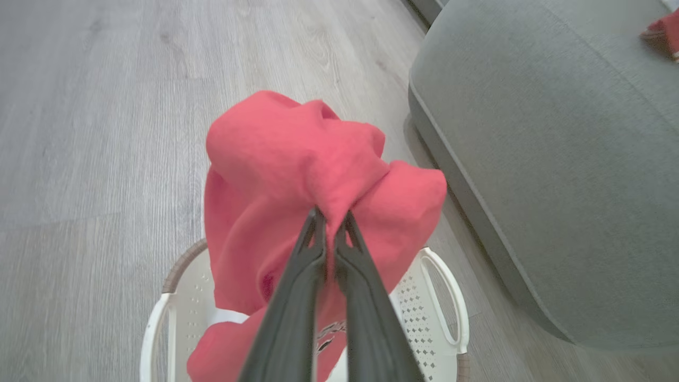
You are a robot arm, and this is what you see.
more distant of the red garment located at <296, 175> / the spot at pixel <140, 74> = the spot at pixel <140, 74>
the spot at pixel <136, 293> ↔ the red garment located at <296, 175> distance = 42.2 cm
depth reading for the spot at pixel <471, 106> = 39.7 cm
